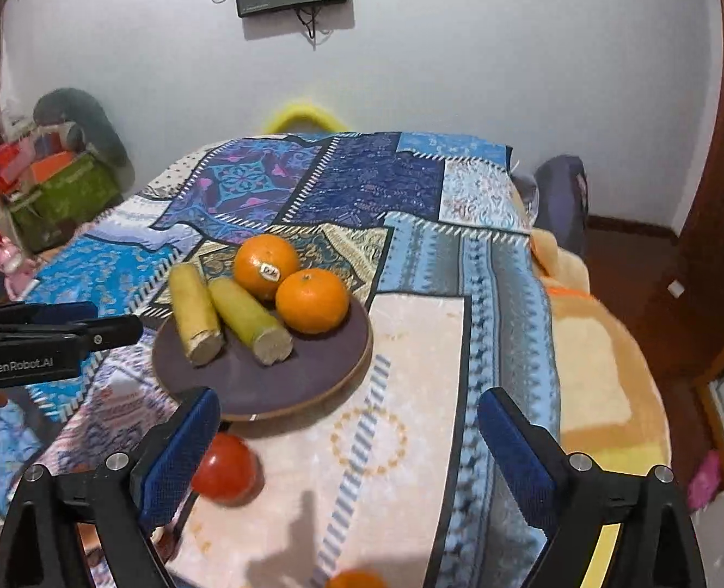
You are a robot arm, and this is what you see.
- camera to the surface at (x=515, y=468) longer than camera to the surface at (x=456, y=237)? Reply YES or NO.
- NO
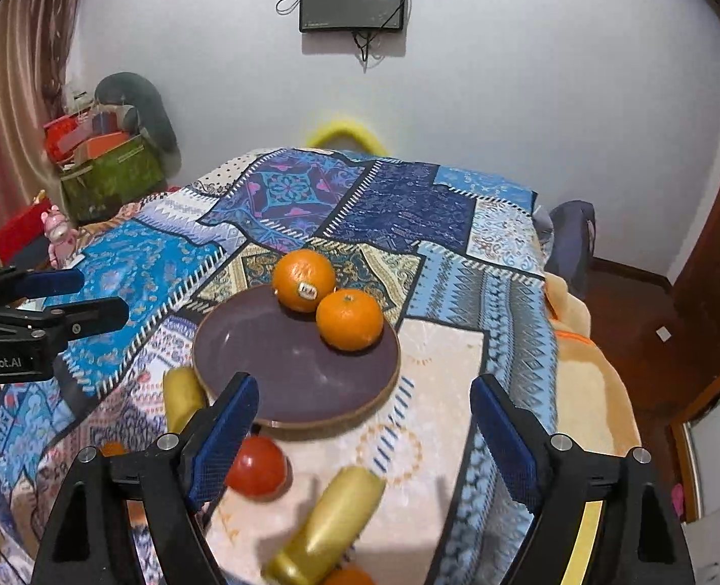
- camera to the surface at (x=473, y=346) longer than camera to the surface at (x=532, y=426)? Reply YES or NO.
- YES
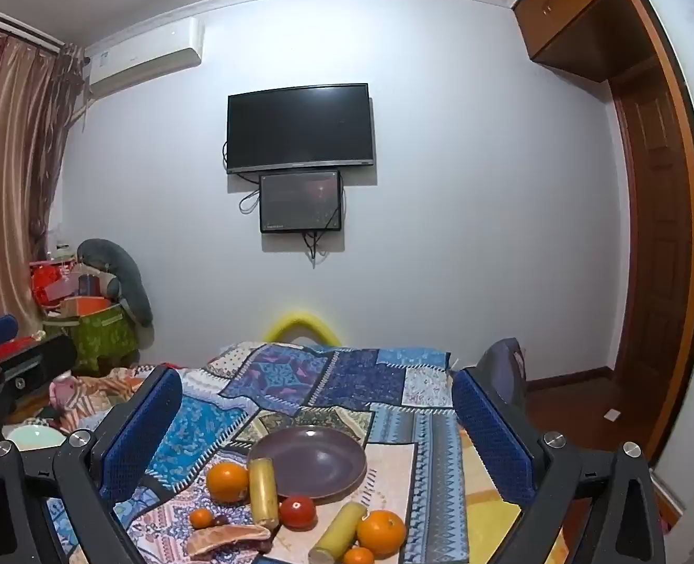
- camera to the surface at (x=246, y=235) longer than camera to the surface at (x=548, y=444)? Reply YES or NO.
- YES
